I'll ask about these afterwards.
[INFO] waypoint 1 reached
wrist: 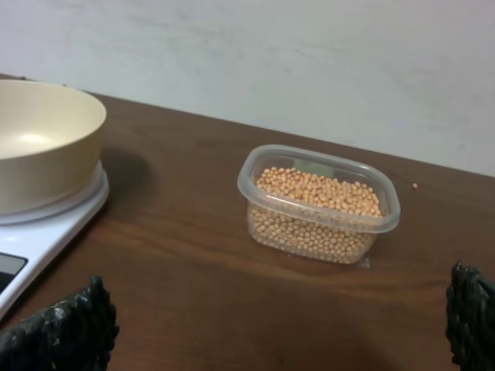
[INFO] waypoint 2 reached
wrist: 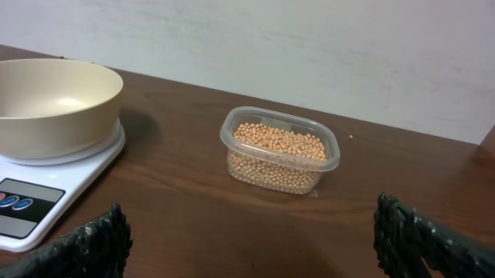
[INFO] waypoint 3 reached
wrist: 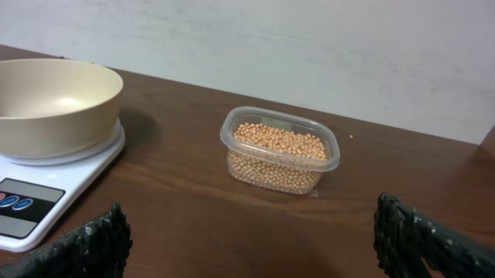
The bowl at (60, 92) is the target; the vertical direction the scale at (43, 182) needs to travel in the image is up.
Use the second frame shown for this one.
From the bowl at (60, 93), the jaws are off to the right as seen in the photo.
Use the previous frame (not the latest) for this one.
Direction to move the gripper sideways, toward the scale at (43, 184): left.
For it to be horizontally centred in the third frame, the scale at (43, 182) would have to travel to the right.
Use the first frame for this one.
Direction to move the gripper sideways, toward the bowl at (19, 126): left.
